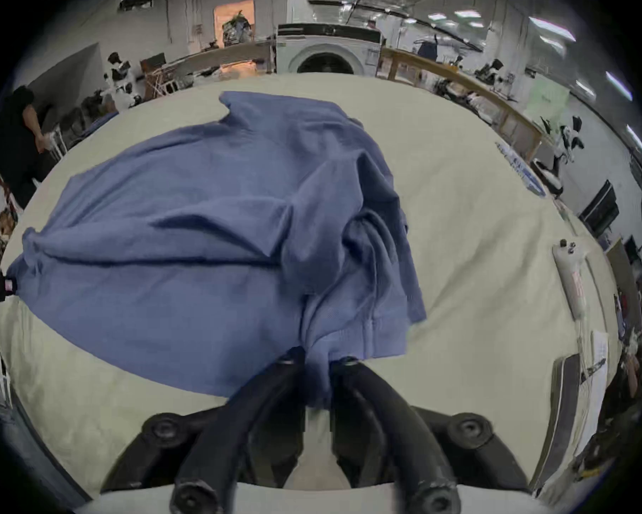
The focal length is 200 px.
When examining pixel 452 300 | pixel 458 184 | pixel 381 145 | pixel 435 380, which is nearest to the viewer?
pixel 435 380

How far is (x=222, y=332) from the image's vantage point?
0.153 m

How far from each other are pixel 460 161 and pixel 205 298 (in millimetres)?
370

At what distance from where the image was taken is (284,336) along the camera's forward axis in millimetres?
157

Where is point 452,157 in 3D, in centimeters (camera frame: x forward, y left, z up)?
(23.8, -19.9, 15.0)

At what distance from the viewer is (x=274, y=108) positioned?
299 mm

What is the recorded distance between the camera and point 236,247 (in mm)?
179

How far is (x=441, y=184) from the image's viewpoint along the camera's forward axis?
7.57 inches

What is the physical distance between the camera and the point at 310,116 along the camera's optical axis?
0.268 metres

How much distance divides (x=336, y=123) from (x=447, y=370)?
307mm

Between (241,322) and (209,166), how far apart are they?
0.228 m

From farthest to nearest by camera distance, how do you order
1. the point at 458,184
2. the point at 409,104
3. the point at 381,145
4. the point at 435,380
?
the point at 409,104 > the point at 381,145 > the point at 458,184 > the point at 435,380

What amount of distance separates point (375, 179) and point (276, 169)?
0.413 ft

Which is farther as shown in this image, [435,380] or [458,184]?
[458,184]

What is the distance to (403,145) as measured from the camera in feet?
0.758

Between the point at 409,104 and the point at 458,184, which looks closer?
the point at 458,184

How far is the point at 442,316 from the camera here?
0.385 ft

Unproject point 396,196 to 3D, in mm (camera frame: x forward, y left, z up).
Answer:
(193, -78, 62)

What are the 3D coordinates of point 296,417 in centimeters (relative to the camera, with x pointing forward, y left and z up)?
(11.3, 1.7, -11.4)

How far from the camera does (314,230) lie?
169mm

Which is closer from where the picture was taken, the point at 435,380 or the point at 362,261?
the point at 435,380

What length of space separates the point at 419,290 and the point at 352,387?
80 mm

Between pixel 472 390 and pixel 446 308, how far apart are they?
6.2 centimetres
